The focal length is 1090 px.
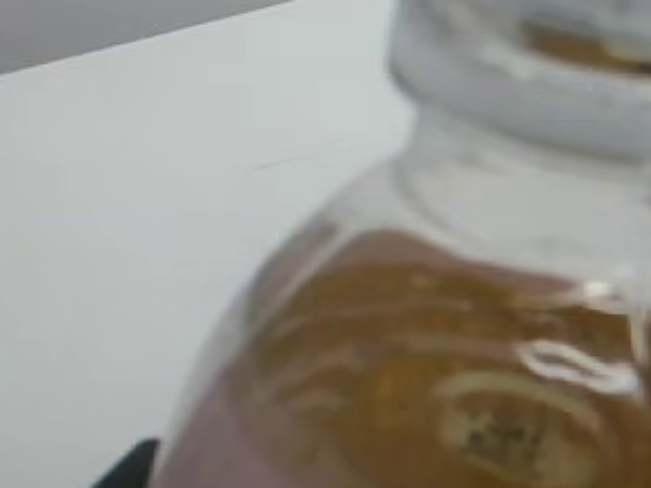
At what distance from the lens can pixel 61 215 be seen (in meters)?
0.45

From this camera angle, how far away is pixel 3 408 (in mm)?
346

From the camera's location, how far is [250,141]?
0.53 m

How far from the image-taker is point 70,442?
0.34 meters

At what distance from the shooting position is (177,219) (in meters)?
0.45

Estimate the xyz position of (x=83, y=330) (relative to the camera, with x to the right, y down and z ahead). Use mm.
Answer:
(-80, 29, 384)

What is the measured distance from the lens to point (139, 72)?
57.8 cm

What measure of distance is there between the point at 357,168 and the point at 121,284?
0.475 feet

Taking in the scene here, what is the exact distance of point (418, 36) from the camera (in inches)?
24.74

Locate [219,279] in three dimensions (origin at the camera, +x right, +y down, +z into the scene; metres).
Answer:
(-0.039, 0.013, 0.419)

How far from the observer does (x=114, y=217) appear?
45.1 centimetres

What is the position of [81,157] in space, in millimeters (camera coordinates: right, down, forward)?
(-104, -38, 490)

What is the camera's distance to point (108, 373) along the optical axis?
0.36m
